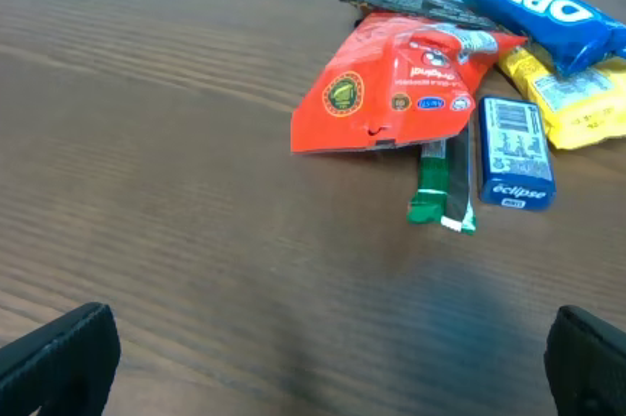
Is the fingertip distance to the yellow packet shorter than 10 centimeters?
no

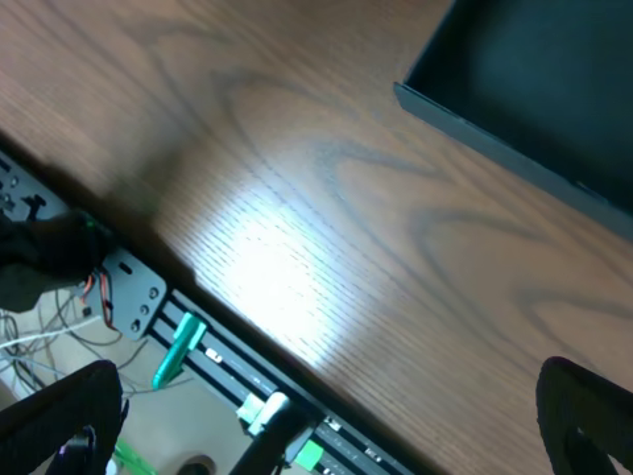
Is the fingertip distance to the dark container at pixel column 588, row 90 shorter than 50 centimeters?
yes

